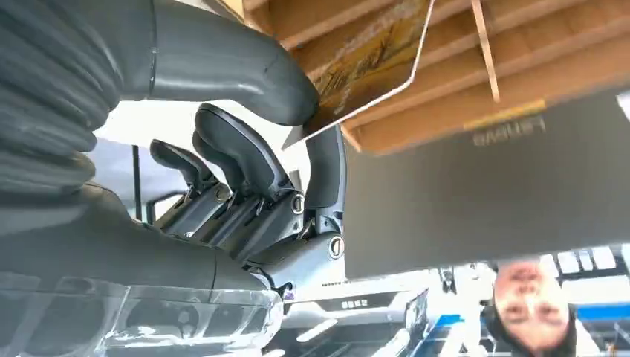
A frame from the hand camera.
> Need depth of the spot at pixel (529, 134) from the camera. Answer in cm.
25.0 cm.
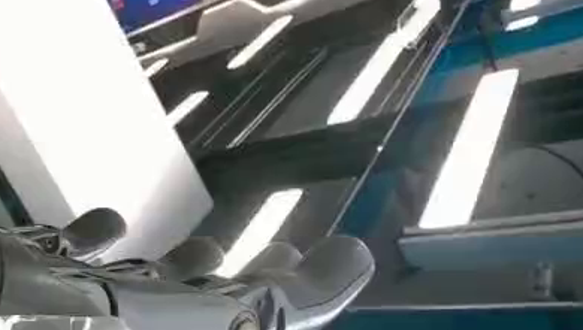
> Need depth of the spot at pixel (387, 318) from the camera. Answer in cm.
213.4 cm.
